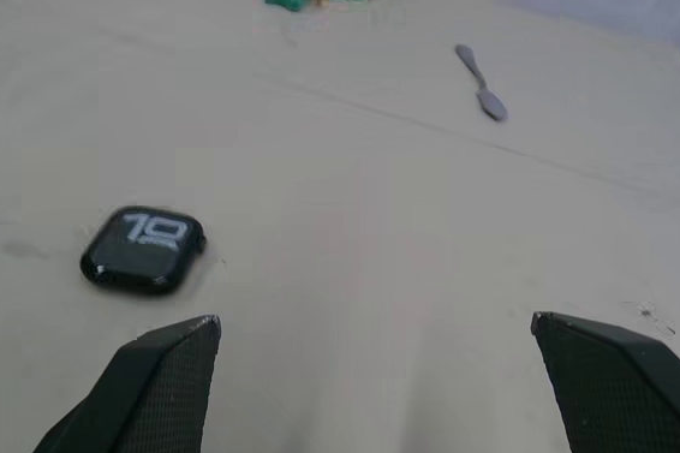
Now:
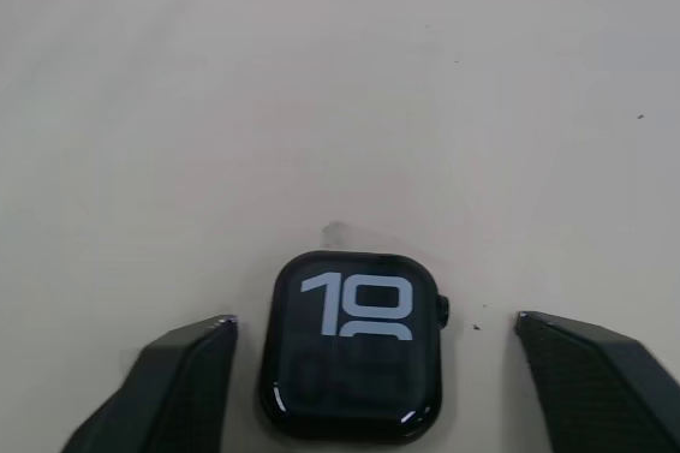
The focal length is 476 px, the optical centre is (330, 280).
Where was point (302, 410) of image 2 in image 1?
[101, 266]
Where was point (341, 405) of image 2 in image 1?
[124, 267]
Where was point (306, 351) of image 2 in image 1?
[114, 243]
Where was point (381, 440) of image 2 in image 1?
[141, 289]
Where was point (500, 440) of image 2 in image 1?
[211, 305]
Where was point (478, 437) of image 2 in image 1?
[200, 302]
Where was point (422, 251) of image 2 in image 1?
[207, 222]
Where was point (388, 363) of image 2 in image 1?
[158, 254]
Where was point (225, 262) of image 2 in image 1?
[87, 207]
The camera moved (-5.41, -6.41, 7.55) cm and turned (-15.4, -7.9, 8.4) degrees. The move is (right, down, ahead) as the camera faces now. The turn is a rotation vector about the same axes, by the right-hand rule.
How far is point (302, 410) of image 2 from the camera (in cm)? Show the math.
In image 1: (101, 266)
Lens distortion: small
With the camera's turn undone = (101, 266) rotated by (15.4, 7.9, -8.4) degrees = (162, 168)
Parallax in y = 168 − 410 = -242 px
Pixels from centre = 168 − 280 = -112 px
Depth = (focal length × move down − pixels from centre × move ahead) / parallax = (476 × (-6.41) − (-112) × 7.55) / (-242) = (-3051.16 − (-845.6)) / (-242) = -2205.56 / (-242) = 9.1 cm
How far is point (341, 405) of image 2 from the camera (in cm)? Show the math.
In image 1: (124, 267)
Lens distortion: small
With the camera's turn undone = (124, 267) rotated by (15.4, 7.9, -8.4) degrees = (183, 165)
Parallax in y = 165 − 405 = -240 px
Pixels from centre = 165 − 280 = -115 px
Depth = (focal length × move down − pixels from centre × move ahead) / parallax = (476 × (-6.41) − (-115) × 7.55) / (-240) = (-3051.16 − (-868.25)) / (-240) = -2182.91 / (-240) = 9.1 cm
